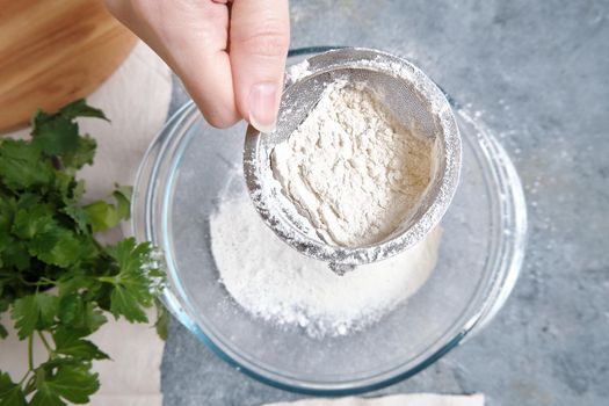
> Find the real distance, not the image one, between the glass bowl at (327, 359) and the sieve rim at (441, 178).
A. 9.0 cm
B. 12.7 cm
B
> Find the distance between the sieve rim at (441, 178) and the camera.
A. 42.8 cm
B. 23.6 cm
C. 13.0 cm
A
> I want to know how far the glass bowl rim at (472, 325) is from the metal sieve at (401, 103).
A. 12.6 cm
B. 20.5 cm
A
